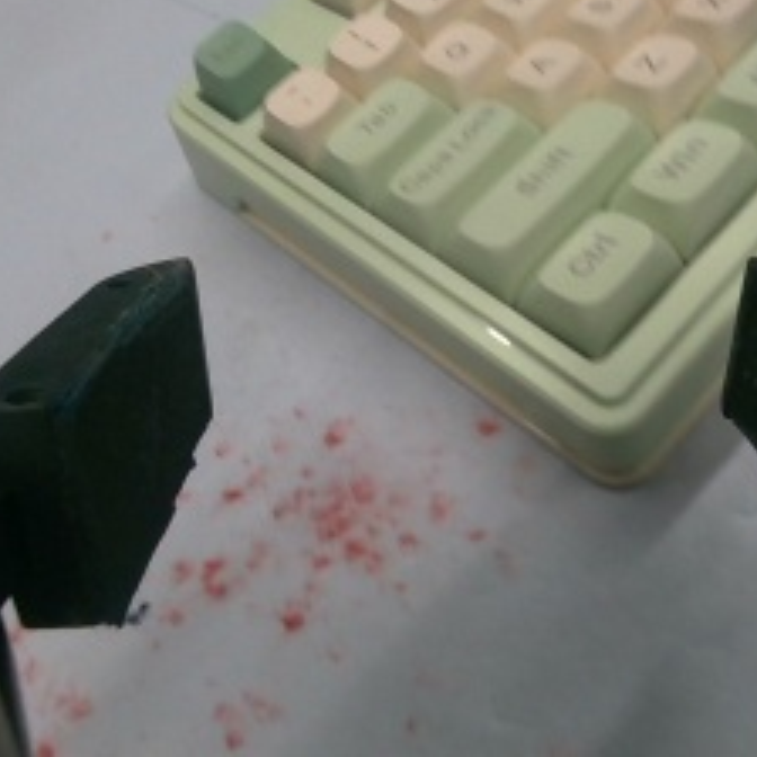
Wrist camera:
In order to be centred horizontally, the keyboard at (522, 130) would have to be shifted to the left.
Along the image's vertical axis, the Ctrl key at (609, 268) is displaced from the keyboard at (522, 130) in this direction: down.
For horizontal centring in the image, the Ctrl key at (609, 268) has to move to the left.
